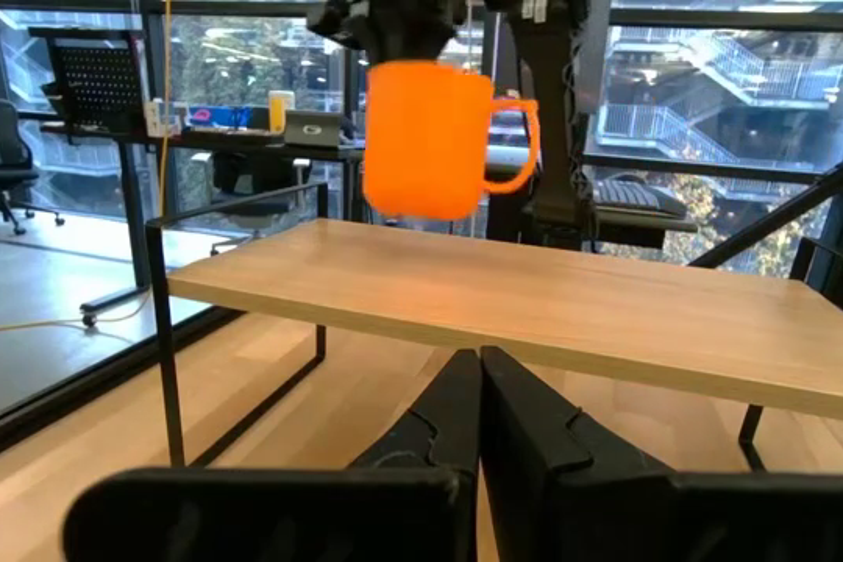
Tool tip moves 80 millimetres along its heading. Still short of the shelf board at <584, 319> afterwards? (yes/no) Yes
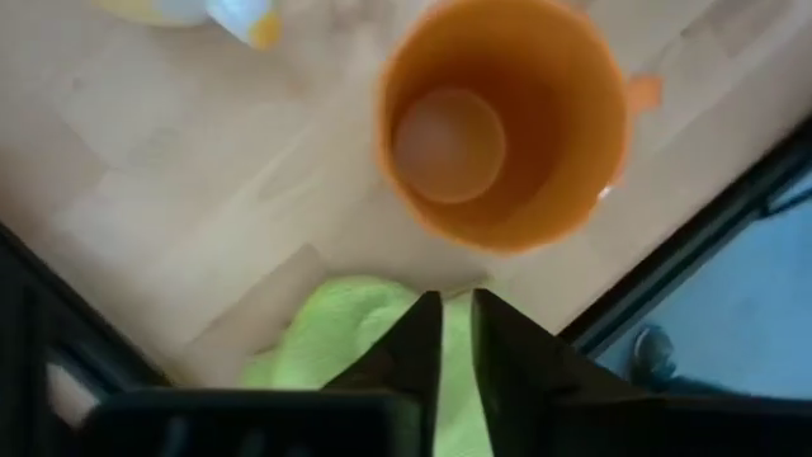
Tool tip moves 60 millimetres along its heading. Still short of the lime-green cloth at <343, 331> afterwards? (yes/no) Yes
